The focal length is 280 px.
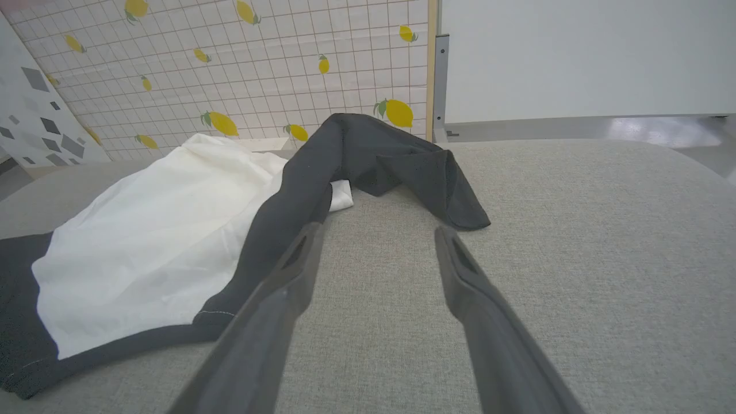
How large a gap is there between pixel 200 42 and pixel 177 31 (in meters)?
0.062

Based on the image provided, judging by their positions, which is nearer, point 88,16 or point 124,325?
point 124,325

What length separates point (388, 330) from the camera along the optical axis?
7.34 inches

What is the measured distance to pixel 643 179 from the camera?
0.927 feet

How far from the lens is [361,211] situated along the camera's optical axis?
0.284 meters

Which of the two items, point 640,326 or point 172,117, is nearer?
point 640,326

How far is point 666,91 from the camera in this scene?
808 millimetres

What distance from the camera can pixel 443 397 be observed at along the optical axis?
0.157 m

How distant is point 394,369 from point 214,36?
87.4cm

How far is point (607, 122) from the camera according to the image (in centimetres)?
89.7

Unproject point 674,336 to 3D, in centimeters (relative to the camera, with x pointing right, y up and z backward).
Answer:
(20.2, -8.5, -17.1)

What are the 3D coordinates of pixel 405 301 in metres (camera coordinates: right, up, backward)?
(0.028, -0.068, -0.201)

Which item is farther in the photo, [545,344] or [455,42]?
[455,42]

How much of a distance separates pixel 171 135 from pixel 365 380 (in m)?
1.075

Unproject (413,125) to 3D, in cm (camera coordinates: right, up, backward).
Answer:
(13.7, 22.8, -80.7)

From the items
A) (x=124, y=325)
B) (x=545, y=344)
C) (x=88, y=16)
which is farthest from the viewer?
(x=88, y=16)

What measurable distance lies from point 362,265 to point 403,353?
74 millimetres

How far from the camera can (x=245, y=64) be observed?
2.496 ft

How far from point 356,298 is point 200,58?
0.856 m

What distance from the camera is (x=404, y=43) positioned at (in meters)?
0.676

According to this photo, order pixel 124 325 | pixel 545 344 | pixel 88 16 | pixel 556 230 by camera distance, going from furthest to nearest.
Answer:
1. pixel 88 16
2. pixel 556 230
3. pixel 124 325
4. pixel 545 344

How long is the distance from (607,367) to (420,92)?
0.703 m

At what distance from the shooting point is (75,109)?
0.918m
